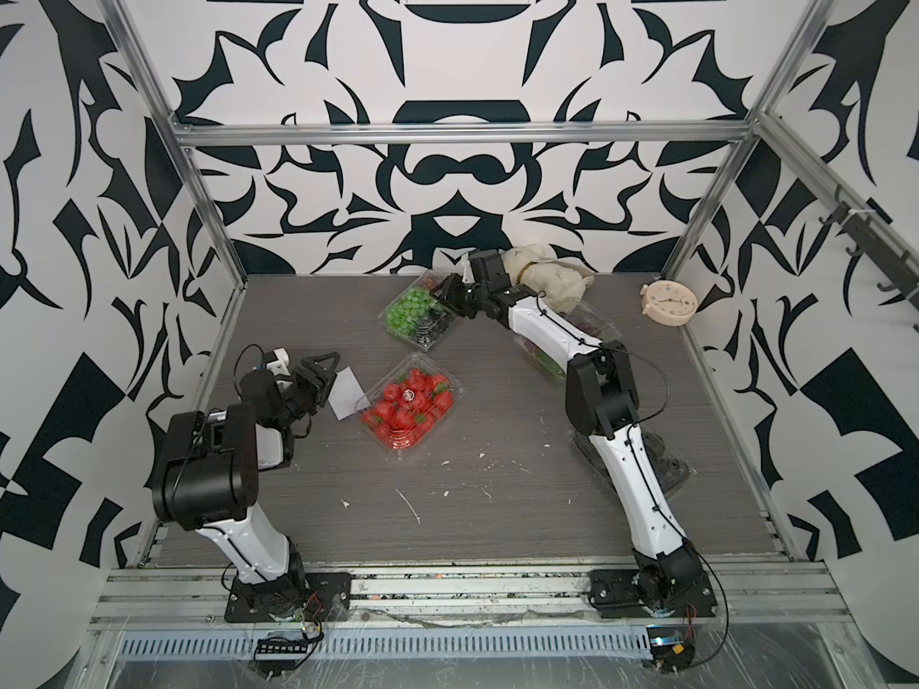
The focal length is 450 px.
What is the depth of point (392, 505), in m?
0.856
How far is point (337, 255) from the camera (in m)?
1.217
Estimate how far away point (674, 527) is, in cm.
66.4
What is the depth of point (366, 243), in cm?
119.2
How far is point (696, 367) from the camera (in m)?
1.085
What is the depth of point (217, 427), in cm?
55.9
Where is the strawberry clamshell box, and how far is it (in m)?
(418, 400), 0.907 m
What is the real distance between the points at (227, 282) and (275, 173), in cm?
37.5
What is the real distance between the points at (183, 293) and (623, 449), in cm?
94.4
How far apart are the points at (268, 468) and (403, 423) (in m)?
0.272
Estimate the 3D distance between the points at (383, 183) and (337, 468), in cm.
64.0
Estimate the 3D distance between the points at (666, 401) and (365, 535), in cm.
56.2
